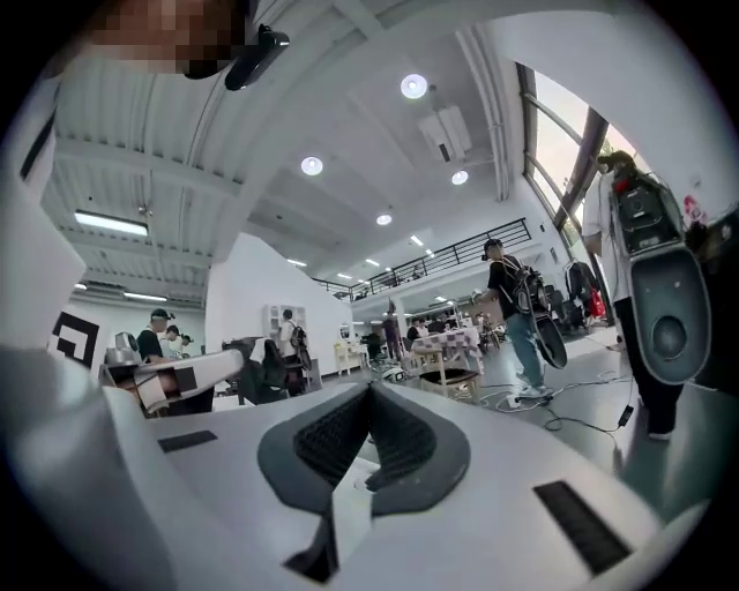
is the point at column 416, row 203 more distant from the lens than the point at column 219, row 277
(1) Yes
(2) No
(1)

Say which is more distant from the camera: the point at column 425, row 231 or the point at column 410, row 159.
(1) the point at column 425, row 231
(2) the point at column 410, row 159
(1)

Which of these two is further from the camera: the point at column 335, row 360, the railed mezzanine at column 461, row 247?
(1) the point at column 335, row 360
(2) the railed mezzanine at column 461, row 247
(2)

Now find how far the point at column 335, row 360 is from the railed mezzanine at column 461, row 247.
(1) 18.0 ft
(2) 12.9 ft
(1)

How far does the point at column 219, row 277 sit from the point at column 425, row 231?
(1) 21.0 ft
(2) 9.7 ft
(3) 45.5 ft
(1)

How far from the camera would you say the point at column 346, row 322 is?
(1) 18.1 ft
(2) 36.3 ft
(1)

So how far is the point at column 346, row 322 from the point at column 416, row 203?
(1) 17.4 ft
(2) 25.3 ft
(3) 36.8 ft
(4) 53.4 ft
(1)

